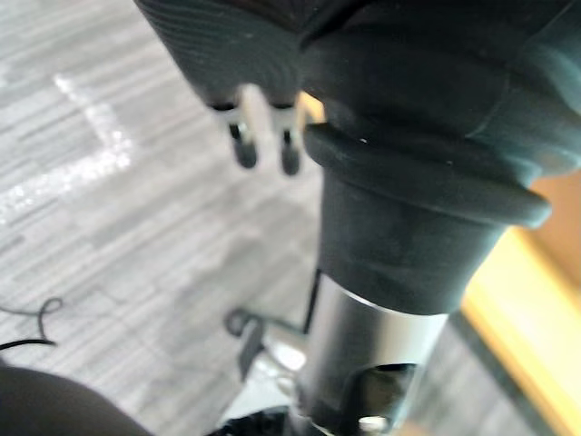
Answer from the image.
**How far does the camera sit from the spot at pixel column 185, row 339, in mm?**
Roughly 528mm.

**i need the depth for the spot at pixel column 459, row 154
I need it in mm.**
Roughly 64mm.

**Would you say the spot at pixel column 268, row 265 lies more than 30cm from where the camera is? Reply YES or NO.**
YES.

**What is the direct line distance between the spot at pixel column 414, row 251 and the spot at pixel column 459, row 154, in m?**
Roughly 0.027m.

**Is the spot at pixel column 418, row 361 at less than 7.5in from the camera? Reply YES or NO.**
YES.

